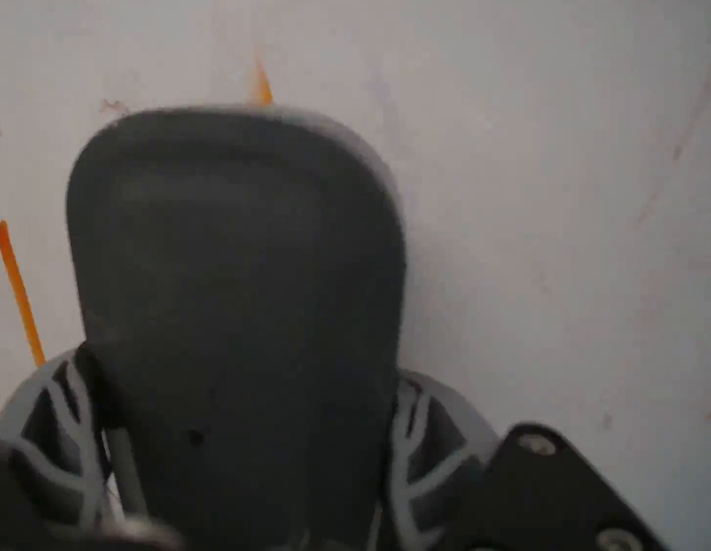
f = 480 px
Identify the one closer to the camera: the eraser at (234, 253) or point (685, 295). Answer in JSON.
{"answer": "eraser at (234, 253)"}
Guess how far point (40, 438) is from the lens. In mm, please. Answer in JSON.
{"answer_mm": 75}
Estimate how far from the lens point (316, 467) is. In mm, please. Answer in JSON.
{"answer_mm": 88}
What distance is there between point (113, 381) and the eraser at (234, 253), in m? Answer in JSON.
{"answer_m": 0.044}
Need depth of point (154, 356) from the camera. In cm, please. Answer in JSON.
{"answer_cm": 8.2}
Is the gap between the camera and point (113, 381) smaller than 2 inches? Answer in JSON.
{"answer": false}
